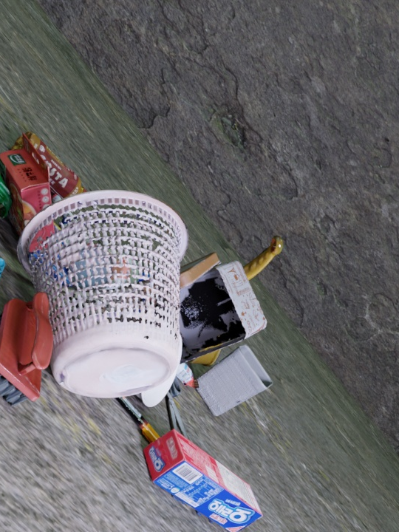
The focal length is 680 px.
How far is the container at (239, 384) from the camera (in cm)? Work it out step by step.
Edges: (204, 401), (260, 363)
True size ≈ 12.7 cm
Size in the image = √((260 - 204)² + (401 - 363)²) = 68 px
Depth = focal length × true size / size in the image = 680 × 12.7 / 68 = 127.0 cm
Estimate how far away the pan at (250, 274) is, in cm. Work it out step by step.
Edges: (276, 235), (199, 364)
True size ≈ 27.3 cm
Size in the image = √((276 - 199)² + (364 - 235)²) = 150 px
Depth = focal length × true size / size in the image = 680 × 27.3 / 150 = 123.8 cm
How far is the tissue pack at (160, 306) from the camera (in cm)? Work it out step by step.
Edges: (171, 274), (176, 344)
True size ≈ 13.5 cm
Size in the image = √((176 - 171)² + (344 - 274)²) = 70 px
Depth = focal length × true size / size in the image = 680 × 13.5 / 70 = 131.1 cm
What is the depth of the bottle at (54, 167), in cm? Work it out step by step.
Edges: (22, 133), (71, 196)
True size ≈ 14.7 cm
Size in the image = √((71 - 22)² + (196 - 133)²) = 80 px
Depth = focal length × true size / size in the image = 680 × 14.7 / 80 = 125.0 cm
